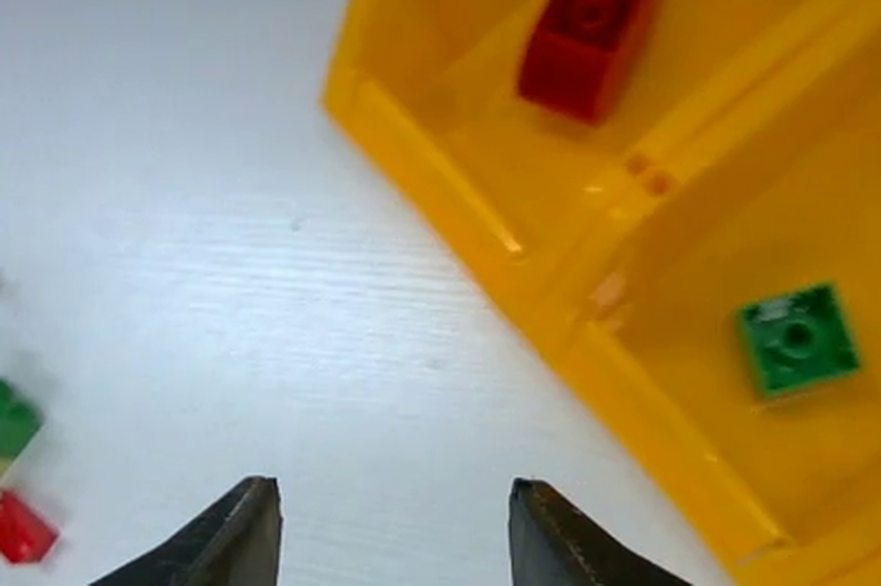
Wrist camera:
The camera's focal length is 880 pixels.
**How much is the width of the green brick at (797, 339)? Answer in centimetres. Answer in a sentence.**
I'd say 3.4 centimeters.

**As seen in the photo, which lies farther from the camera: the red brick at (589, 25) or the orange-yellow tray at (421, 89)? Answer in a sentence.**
The farther one is the orange-yellow tray.

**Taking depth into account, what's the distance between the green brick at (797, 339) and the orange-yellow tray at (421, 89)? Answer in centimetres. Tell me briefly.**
17.0 centimeters or so.

